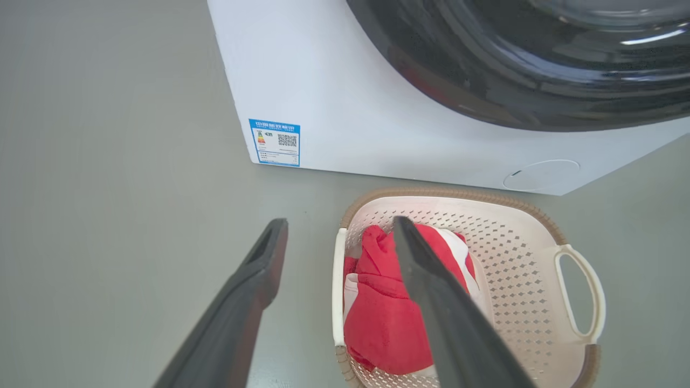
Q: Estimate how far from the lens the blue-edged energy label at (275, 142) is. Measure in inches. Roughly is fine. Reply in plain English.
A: Looking through the camera, the blue-edged energy label at (275, 142) is about 16 inches away.
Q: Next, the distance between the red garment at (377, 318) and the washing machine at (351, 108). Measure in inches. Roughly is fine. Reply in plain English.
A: The estimated distance from the washing machine at (351, 108) to the red garment at (377, 318) is 11 inches.
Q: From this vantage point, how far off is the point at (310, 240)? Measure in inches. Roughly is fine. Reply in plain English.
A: The point at (310, 240) is at a depth of 18 inches.
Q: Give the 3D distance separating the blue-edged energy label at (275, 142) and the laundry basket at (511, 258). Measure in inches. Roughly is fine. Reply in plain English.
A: The direct distance between the blue-edged energy label at (275, 142) and the laundry basket at (511, 258) works out to 16 inches.
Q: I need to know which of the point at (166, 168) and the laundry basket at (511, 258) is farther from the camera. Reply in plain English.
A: Between the point at (166, 168) and the laundry basket at (511, 258), the greater distance from the camera belongs to the point at (166, 168).
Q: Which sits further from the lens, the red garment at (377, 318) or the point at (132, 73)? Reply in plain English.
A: Of the pair the point at (132, 73) and the red garment at (377, 318), the one farther out is the point at (132, 73).
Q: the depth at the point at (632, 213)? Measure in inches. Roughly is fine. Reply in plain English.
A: The distance from the camera to the point at (632, 213) is 25 inches.
